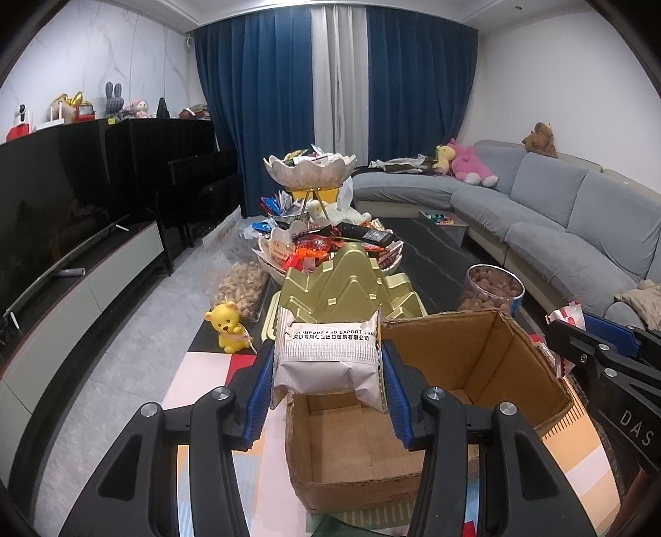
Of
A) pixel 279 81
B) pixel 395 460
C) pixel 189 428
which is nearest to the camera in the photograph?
pixel 189 428

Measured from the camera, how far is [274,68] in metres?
1.787

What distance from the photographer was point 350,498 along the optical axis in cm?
10.6

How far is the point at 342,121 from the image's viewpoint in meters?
2.119

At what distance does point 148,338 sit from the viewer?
38.47 inches

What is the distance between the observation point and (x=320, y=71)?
6.028 ft

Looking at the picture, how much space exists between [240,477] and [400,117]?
278.6 cm

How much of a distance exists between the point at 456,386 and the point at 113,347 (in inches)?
54.92

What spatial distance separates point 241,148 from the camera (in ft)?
7.192

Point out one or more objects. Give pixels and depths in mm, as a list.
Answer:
- cardboard box (475, 364): 276 mm
- silver snack packet (325, 360): 98 mm

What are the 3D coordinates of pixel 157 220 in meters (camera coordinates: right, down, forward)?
(-1.097, -0.386, 1.336)

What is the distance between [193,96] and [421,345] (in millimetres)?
3119

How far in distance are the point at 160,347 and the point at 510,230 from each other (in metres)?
1.764

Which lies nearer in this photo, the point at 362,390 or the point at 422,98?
the point at 362,390

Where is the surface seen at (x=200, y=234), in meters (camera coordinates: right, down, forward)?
(-1.170, -0.425, 2.098)

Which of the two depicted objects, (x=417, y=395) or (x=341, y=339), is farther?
(x=341, y=339)

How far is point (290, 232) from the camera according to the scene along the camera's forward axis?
0.573m

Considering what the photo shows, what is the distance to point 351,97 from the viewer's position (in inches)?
79.74
